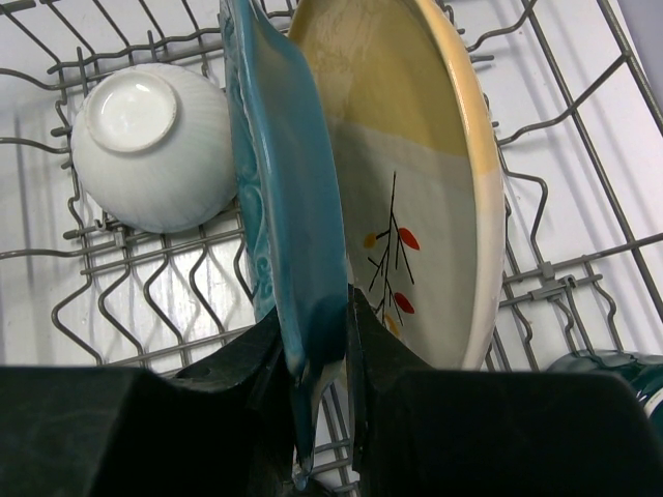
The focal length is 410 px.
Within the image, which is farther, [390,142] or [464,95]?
[390,142]

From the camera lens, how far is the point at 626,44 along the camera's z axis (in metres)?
0.226

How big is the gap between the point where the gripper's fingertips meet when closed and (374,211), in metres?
0.045

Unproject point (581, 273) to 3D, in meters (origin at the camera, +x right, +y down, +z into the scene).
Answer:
(0.173, 0.020, 0.289)

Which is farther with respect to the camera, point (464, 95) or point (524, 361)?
point (524, 361)

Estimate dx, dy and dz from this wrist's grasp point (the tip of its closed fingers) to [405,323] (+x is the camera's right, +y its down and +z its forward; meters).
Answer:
(0.032, 0.012, 0.014)

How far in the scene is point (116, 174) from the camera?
0.245 meters

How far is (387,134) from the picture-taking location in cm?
15.1

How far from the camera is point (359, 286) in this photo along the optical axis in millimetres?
199

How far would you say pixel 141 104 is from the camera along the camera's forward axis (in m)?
0.243

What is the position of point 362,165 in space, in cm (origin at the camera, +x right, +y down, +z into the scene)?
(1.0, -3.5, 17.5)

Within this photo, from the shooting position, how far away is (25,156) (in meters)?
0.321

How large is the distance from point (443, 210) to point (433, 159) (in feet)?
0.054

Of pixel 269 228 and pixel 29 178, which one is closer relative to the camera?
pixel 269 228

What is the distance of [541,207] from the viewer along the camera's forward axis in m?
0.299

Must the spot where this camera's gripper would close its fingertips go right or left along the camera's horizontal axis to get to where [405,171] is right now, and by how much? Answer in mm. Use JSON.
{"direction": "right", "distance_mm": 29}

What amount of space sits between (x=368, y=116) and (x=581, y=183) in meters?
0.223

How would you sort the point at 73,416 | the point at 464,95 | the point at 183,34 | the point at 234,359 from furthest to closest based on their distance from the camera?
the point at 183,34 > the point at 464,95 > the point at 234,359 > the point at 73,416

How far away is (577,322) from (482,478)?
0.294 m

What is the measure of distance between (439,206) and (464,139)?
2.6cm

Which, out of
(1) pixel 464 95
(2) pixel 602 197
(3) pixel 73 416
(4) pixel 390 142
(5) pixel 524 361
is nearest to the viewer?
(3) pixel 73 416

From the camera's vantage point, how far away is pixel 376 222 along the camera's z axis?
0.561ft

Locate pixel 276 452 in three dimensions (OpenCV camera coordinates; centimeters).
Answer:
(-1.2, 4.0, 7.7)

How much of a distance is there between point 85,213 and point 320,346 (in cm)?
27.9

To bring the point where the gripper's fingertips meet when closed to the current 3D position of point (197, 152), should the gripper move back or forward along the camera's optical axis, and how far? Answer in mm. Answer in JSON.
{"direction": "forward", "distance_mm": 101}

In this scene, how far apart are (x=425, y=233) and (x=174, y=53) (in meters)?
0.301

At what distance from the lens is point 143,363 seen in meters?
0.282
